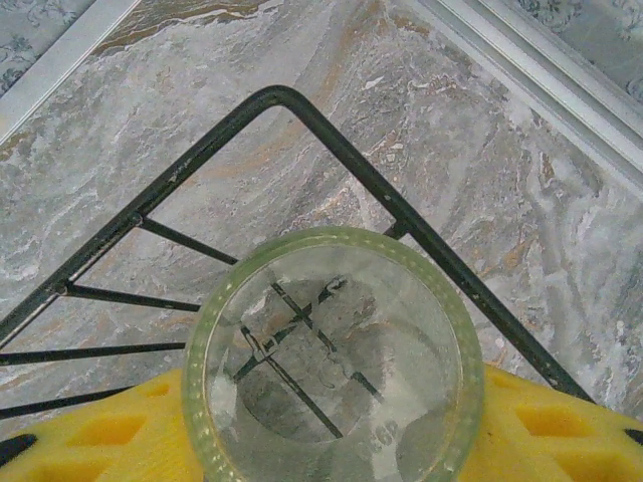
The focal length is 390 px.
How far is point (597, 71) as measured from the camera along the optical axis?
0.845 ft

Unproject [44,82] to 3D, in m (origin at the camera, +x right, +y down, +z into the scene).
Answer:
(-0.168, -0.096, 0.234)

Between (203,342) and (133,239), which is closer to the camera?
(203,342)

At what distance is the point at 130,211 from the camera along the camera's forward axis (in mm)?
97

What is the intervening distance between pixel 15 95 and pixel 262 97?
226 millimetres

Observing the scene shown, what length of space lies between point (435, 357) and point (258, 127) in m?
0.17

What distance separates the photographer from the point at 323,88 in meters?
0.22

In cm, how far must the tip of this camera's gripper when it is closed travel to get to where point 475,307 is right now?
14.0

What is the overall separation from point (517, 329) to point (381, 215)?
12.5 centimetres

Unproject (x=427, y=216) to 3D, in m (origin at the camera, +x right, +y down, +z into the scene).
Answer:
(0.057, -0.014, 0.212)

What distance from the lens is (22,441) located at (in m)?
0.06

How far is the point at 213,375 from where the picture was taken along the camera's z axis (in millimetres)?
79

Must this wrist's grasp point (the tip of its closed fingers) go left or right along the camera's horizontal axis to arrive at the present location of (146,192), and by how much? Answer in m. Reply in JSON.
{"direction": "left", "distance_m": 0.045}

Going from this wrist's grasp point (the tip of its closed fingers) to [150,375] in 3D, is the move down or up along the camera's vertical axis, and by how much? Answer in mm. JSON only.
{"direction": "down", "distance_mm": 37}

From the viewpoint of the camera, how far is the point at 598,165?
0.21 metres

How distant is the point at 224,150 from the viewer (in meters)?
0.22

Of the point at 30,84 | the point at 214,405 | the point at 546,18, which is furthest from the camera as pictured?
the point at 546,18

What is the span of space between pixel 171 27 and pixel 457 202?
19.1 centimetres

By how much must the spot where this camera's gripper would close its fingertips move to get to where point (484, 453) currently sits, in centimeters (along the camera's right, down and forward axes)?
(3.1, 0.7, -1.6)

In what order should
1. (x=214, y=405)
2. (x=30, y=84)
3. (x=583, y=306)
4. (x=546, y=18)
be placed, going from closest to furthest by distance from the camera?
(x=214, y=405) → (x=583, y=306) → (x=30, y=84) → (x=546, y=18)

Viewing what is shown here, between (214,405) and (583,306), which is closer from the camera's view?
(214,405)

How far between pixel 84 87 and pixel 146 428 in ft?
0.73

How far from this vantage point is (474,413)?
0.08m

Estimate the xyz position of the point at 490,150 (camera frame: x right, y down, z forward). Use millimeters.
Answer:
(92, -50, 213)

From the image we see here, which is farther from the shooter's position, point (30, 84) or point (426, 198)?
point (30, 84)

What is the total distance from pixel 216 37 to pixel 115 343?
0.18m

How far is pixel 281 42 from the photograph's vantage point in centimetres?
22.2
